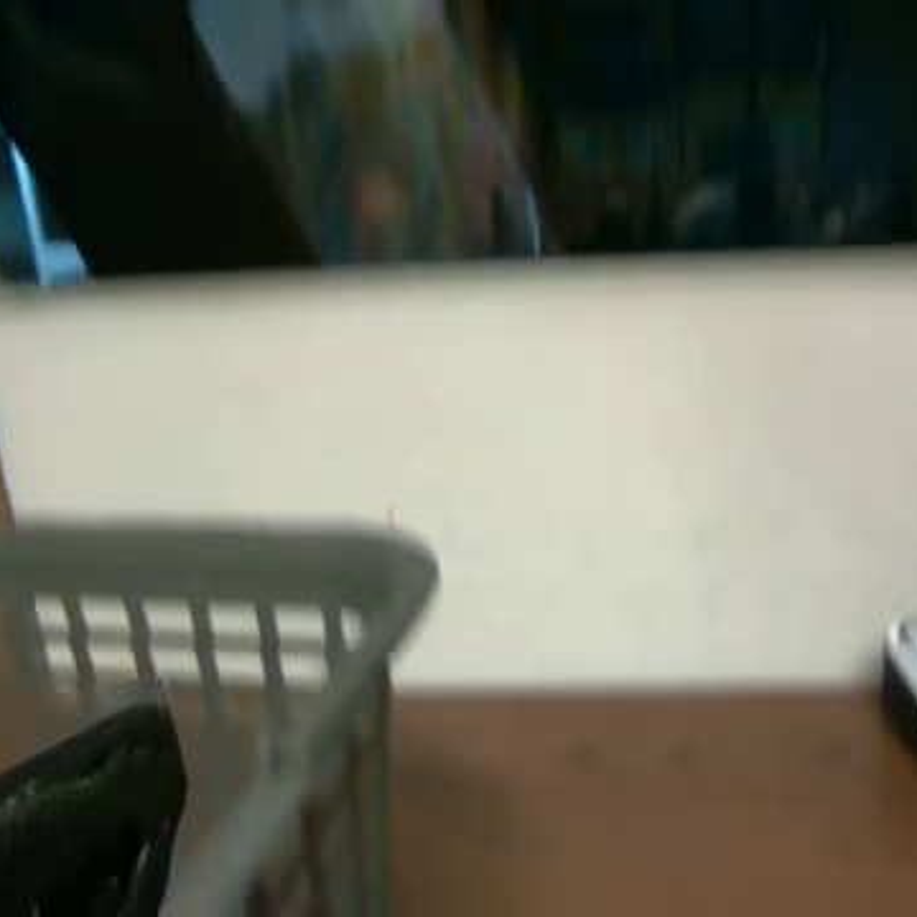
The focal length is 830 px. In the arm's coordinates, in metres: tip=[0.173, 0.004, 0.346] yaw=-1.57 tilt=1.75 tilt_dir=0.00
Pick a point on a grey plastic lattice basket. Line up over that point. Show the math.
Grey plastic lattice basket: at (133, 612)
Going straight down, the gripper lands: below the picture
Error right in the picture ≈ -0.221 m
Error up in the picture ≈ 0.289 m
Picture right, in the arm's axes = (cos(yaw), sin(yaw)) = (cos(-1.57), sin(-1.57)) = (0.001, -1.000)
Picture up, in the arm's axes = (-sin(yaw), cos(yaw)) = (1.000, 0.001)
Move = error right * picture right + error up * picture up = -0.221 * (0.001, -1.000) + 0.289 * (1.000, 0.001) = (0.289, 0.221) m
Goal = tip + move = (0.173, 0.004) + (0.289, 0.221) = (0.462, 0.225) m
Length of the move = sqrt(0.289^2 + 0.221^2) = 0.364 m
Lined up already (within 0.02 m)? 0.364 >= 0.02, so no
